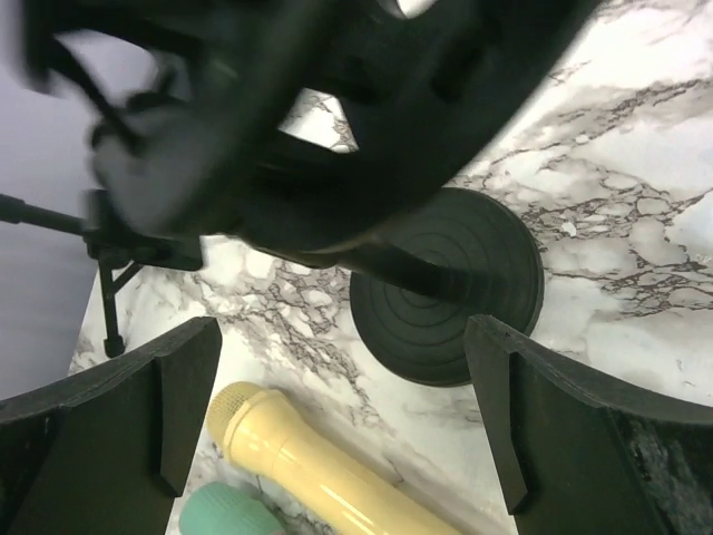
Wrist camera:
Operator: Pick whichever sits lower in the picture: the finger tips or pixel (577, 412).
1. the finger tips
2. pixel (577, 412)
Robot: 2. pixel (577, 412)
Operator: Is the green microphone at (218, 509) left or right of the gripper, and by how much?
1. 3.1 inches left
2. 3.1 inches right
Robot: 1. 3.1 inches left
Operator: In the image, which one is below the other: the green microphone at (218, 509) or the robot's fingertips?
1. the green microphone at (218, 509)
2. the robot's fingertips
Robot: 1. the green microphone at (218, 509)
